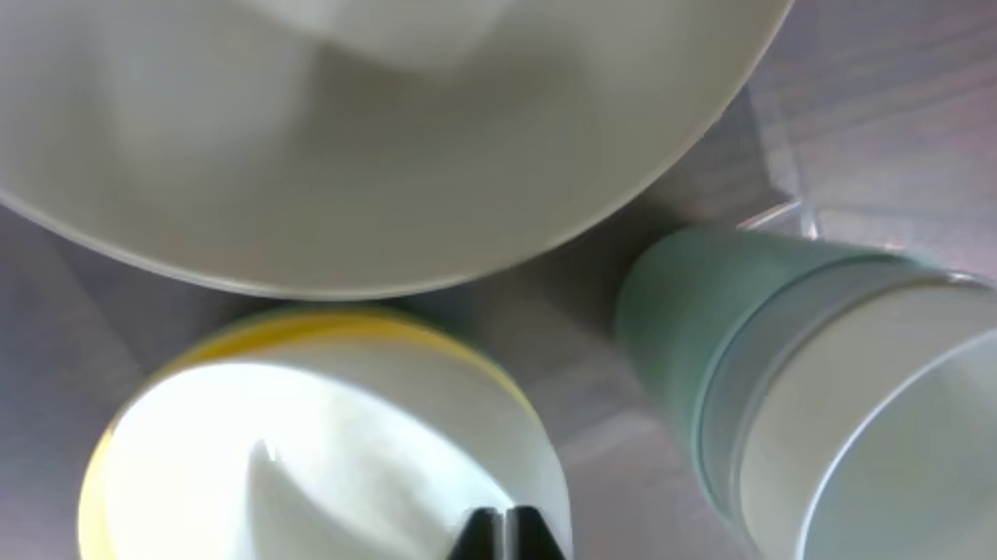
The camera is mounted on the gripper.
**Question:** Considering only horizontal position, should the white bowl @ 328,142 be moved right or left to be centred in the frame?
**Answer:** Right.

**Question:** Which direction on screen, down or up, brings the white bowl @ 328,142 to the white cup @ 947,476?
**Answer:** Down.

**Question:** Relative to the white cup @ 947,476, is the gripper positioned on the left or the right in this image?
**Answer:** Left.

